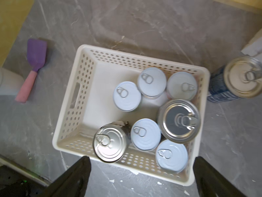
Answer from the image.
Q: How far above or below the gripper's pointing line does the single dark blue can at (237, 80) sit in the in-hand camera? Say it as you would aloud.
A: Eighteen millimetres up.
Q: How far apart sideways are the gripper tips and the single dark blue can at (237, 80), and in what direction? Say it as you would aloud.
A: Two hundred four millimetres right.
Q: What forward advance puts the fingertips level with the single dark blue can at (237, 80)? Say it as you would aloud.
A: One hundred sixty-three millimetres.
